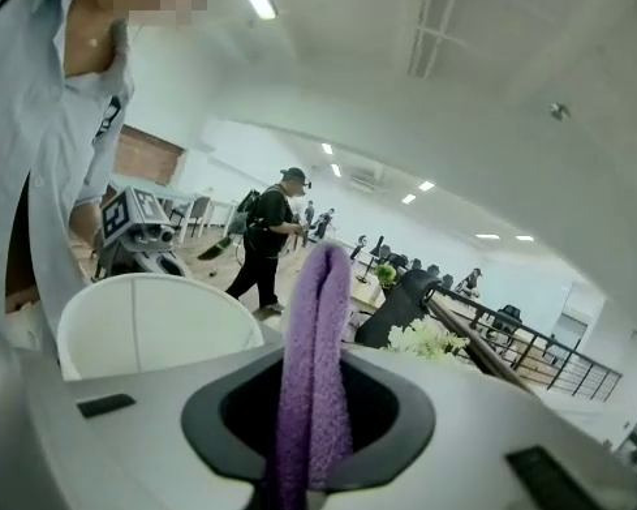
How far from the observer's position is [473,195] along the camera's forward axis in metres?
1.926

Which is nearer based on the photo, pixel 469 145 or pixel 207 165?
pixel 469 145

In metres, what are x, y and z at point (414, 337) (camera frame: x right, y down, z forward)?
(0.222, 0.191, 0.415)

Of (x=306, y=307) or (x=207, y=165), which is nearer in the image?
(x=306, y=307)

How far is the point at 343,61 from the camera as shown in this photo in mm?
1958

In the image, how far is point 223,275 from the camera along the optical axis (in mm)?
2435

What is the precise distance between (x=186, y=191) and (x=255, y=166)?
2021 mm

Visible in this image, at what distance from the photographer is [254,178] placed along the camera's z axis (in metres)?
4.605

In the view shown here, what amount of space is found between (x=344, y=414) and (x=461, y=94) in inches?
122.88

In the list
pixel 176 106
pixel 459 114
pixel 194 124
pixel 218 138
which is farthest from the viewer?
pixel 218 138

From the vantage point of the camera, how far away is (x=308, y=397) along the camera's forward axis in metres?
0.077

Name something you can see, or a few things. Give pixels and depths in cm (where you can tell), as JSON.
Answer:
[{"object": "cloth", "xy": [318, 304], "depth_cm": 9.3}, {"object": "shade", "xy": [154, 321]}]

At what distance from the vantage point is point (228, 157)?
11.501ft

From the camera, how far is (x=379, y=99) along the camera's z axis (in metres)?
1.970

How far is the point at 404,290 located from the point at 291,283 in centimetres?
237.2

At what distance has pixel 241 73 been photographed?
2.333 m

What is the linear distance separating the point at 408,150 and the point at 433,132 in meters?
0.395

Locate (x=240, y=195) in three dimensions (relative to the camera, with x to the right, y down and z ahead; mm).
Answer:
(-1911, -1456, 4454)
